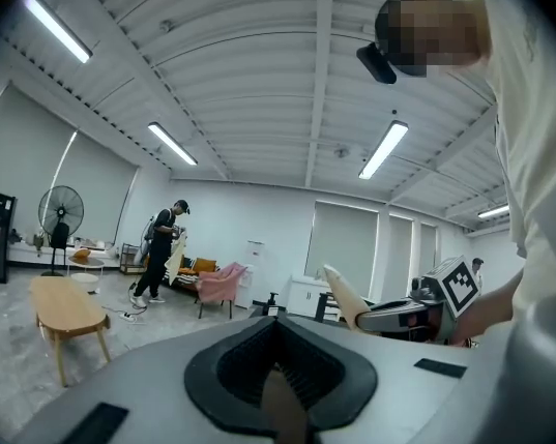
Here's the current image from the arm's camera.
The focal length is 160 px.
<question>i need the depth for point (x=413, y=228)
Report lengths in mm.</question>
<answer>3298 mm</answer>
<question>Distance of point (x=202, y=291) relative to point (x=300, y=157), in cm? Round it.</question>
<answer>291 cm</answer>
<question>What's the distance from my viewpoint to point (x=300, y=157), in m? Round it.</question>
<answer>2.89 m</answer>
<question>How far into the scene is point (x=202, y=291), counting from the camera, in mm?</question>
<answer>2128 mm</answer>
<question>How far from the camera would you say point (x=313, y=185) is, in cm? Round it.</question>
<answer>352 cm</answer>
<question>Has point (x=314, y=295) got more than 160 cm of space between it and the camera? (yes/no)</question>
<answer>Yes</answer>
